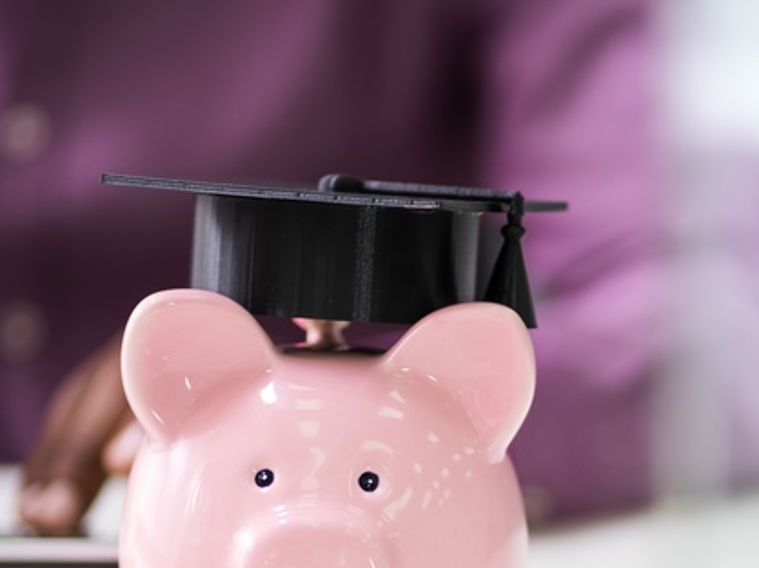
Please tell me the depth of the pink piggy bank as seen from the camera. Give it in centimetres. 62.1
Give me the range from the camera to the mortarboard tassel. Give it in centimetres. 66.5
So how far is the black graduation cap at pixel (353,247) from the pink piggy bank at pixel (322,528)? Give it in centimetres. 7.4
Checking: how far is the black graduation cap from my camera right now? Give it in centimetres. 63.5
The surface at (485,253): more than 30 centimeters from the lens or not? Yes
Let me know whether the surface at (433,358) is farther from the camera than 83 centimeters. No
